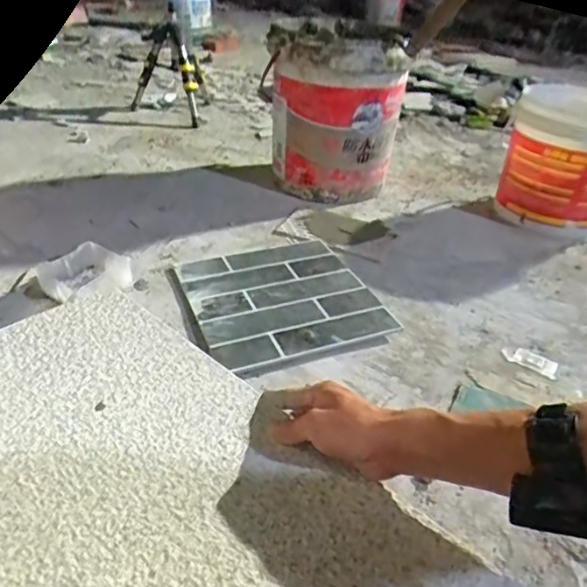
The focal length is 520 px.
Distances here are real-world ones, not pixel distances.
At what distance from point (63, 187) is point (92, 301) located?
57.0 cm

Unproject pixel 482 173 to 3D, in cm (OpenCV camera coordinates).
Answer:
(52.8, -33.7, 144.5)

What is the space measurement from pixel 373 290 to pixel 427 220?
33.7 cm

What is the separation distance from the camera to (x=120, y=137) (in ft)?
4.898

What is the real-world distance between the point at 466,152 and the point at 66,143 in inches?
45.69

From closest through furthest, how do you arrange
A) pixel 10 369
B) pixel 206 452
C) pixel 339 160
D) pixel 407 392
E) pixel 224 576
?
pixel 224 576 < pixel 206 452 < pixel 10 369 < pixel 407 392 < pixel 339 160

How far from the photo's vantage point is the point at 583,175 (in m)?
1.043

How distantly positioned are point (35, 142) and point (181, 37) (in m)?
0.579

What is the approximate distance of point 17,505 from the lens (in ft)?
1.410

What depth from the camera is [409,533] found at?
1.433 feet

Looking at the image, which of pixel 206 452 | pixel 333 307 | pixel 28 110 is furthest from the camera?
pixel 28 110

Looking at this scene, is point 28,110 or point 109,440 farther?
point 28,110

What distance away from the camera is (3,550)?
0.398 meters

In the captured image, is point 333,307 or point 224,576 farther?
point 333,307

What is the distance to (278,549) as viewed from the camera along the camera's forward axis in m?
0.415

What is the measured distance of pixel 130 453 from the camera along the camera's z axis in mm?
482

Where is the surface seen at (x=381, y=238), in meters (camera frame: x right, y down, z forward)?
(0.174, -0.108, 1.024)

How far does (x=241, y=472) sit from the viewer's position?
1.554 ft

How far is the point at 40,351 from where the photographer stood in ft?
1.929

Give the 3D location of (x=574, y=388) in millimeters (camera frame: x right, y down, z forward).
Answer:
(397, 134, 731)

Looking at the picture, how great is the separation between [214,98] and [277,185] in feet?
2.502

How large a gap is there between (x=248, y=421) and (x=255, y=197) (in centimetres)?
75.2

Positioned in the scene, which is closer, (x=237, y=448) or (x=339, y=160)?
(x=237, y=448)
